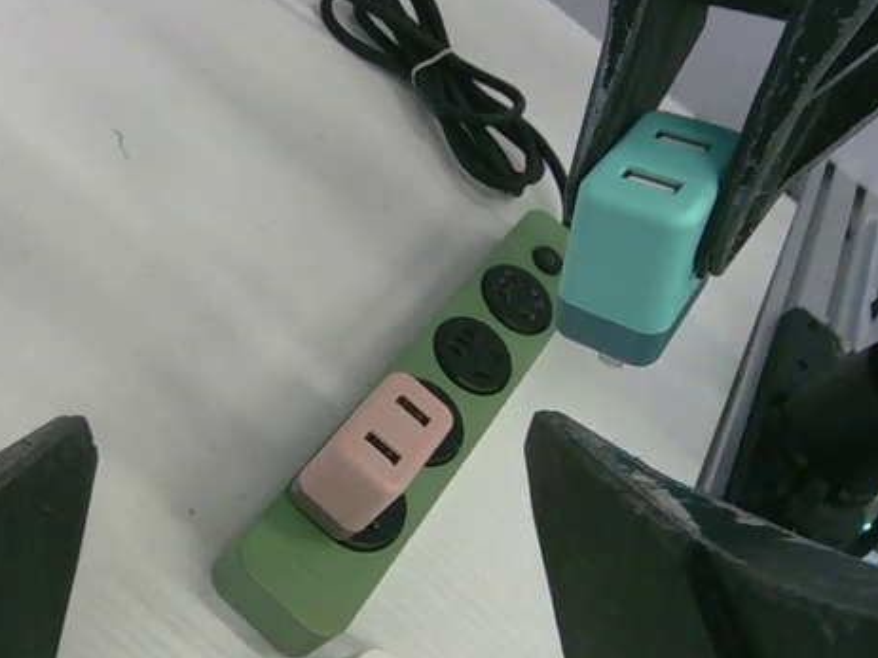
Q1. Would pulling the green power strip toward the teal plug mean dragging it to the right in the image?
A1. Yes.

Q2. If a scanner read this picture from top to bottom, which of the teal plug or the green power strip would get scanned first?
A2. The teal plug.

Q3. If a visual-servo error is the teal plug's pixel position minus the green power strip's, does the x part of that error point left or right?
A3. Right.

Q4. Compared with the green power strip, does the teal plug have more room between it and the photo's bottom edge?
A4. Yes.

